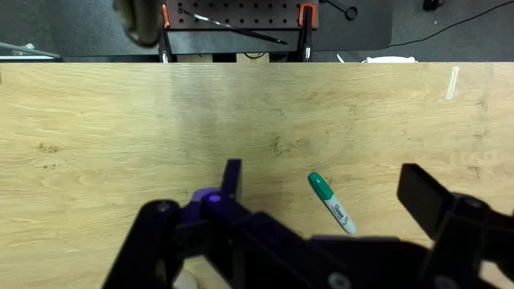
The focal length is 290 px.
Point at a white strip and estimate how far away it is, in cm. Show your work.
Position in the image: (452, 82)
Opposite edges: (448, 100), (456, 66)
Size in pixels = √((456 - 448)² + (100 - 66)²) = 35 px
Actual size ≈ 5.9 cm
Depth = focal length × actual size / size in pixels = 290 × 5.9 / 35 = 48.9 cm
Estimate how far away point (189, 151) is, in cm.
45.8
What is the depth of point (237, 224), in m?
0.093
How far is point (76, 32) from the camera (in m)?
0.478
